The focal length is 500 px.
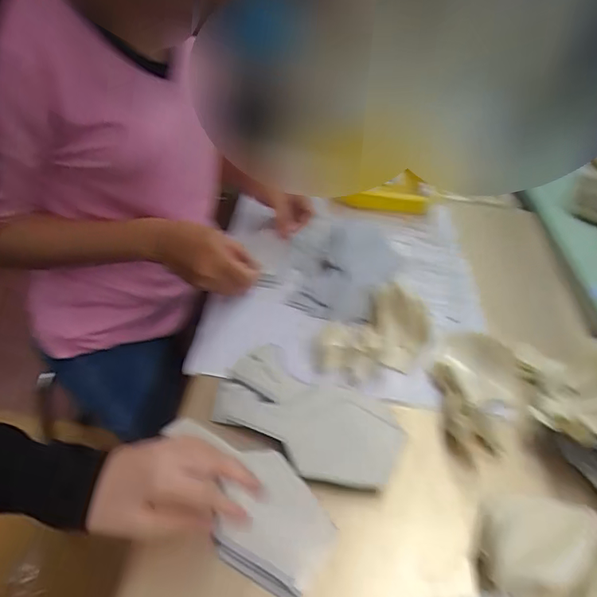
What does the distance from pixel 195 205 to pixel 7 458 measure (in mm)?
427

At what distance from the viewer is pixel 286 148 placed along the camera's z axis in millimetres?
1164

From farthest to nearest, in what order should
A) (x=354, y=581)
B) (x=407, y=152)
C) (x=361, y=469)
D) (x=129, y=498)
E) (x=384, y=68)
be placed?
(x=407, y=152) > (x=384, y=68) > (x=361, y=469) > (x=354, y=581) > (x=129, y=498)

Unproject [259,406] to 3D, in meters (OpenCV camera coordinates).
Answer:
(-0.042, 0.114, 0.532)

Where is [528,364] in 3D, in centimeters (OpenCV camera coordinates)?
(28.4, 8.2, 62.1)

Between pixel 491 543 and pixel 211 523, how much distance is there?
0.818ft

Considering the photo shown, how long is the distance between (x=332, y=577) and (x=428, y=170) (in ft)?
2.755

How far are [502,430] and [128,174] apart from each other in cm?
53.0

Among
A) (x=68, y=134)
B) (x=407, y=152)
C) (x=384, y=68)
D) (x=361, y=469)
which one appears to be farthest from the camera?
(x=407, y=152)

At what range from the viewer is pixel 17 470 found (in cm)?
38.8

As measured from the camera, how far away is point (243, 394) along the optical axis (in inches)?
21.31

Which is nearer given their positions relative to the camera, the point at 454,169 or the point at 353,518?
the point at 353,518

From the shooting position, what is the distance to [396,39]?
561 millimetres

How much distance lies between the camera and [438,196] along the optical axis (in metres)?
0.894

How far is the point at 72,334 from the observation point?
2.381 feet

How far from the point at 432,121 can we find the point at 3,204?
658mm

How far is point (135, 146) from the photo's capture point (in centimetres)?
59.5

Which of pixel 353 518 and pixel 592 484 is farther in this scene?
pixel 592 484

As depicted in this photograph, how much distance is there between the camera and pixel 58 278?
0.697 meters

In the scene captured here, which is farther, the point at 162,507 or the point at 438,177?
the point at 438,177

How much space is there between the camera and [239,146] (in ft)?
4.042

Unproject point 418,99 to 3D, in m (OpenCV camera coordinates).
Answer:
(0.184, -0.307, 0.776)

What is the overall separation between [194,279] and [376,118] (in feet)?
1.558
